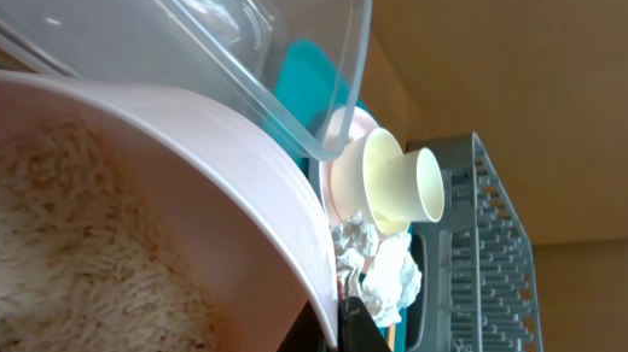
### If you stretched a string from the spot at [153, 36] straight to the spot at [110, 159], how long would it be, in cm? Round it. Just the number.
18

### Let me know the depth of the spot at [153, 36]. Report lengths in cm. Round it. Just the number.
27

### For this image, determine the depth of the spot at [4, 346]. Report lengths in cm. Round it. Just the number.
11

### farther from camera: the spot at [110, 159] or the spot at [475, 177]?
spot at [475, 177]

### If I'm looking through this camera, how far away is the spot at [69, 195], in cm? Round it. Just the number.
11

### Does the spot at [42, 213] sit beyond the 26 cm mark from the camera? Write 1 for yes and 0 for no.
0

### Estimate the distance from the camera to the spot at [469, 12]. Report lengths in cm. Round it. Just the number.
54

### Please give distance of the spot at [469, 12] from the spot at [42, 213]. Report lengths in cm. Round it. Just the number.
57

